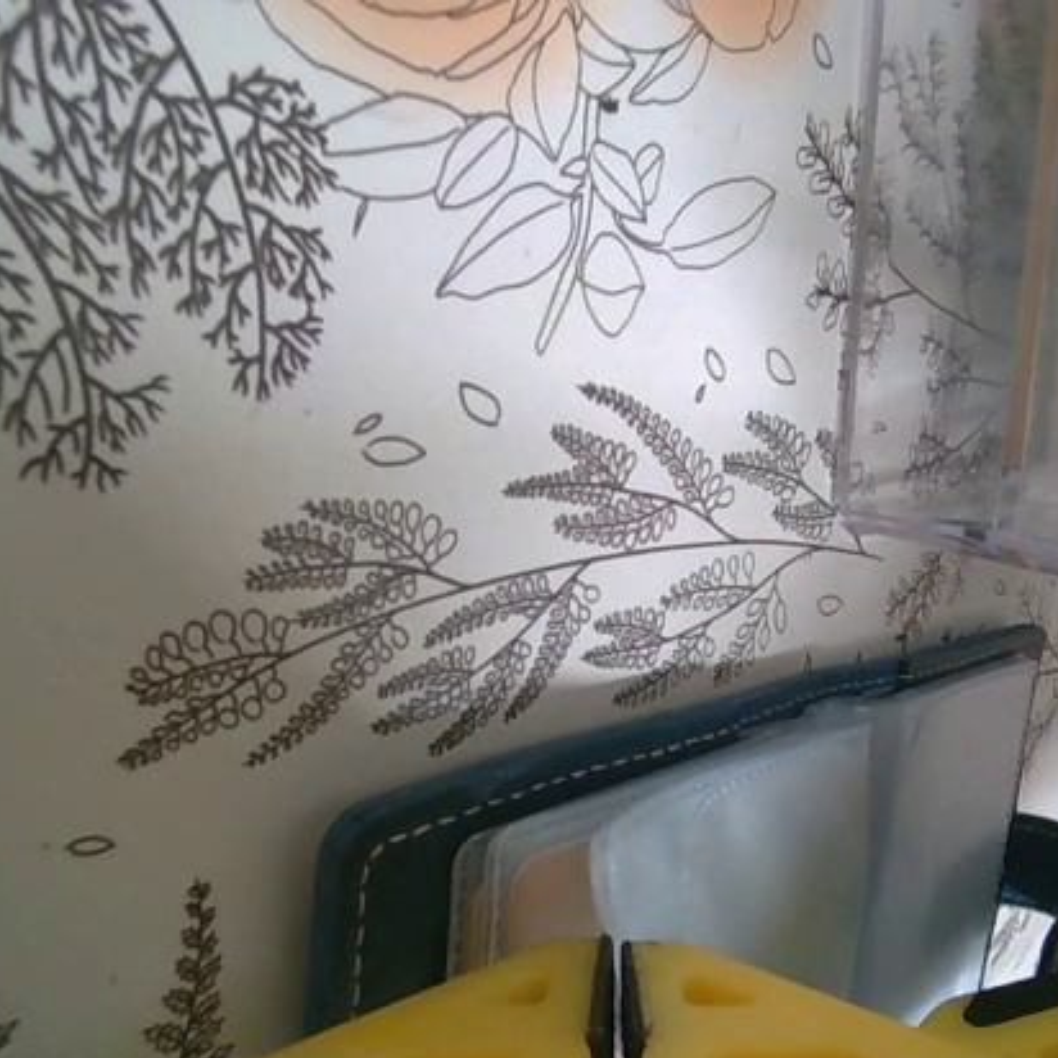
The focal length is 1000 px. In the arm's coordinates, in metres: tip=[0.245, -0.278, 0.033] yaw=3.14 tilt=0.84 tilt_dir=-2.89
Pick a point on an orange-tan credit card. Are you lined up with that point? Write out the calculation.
Orange-tan credit card: at (537, 887)
Spot straight below the gripper: (544, 943)
Gap right in the picture ≈ 0.000 m
Gap up in the picture ≈ 0.007 m
Picture right, in the arm's axes = (cos(yaw), sin(yaw)) = (cos(3.14), sin(3.14)) = (-1.000, 0.002)
Picture up, in the arm's axes = (-sin(yaw), cos(yaw)) = (-0.002, -1.000)
Move = gap right × picture right + gap up × picture up = 0.000 × (-1.000, 0.002) + 0.007 × (-0.002, -1.000) = (0.000, -0.007) m
Goal = tip + move = (0.245, -0.278) + (0.000, -0.007) = (0.245, -0.285) m
Length of the move = √(0.000² + (-0.007)²) = 0.007 m
Lined up (within 0.02 m)? 0.007 < 0.02, so yes
